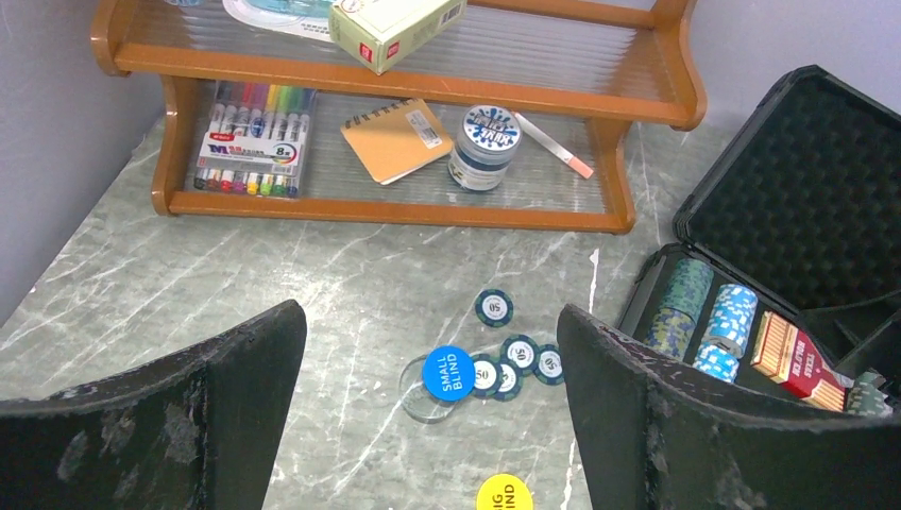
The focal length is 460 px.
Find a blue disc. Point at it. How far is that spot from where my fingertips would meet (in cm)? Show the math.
Where the fingertips would meet: at (430, 311), depth ≈ 14.9 cm
Blue disc: at (448, 369), depth ≈ 42.1 cm
Forward = object depth - fingertip depth = 42.1 - 14.9 = 27.2 cm
Right of the fingertips ≈ 0.6 cm
Down from the fingertips ≈ 8.5 cm
Total distance = √(forward² + right² + down²) = √(27.2² + 0.6² + 8.5²) = 28.5 cm
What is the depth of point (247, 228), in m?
0.456
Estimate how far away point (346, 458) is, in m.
0.387
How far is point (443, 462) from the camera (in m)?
0.400
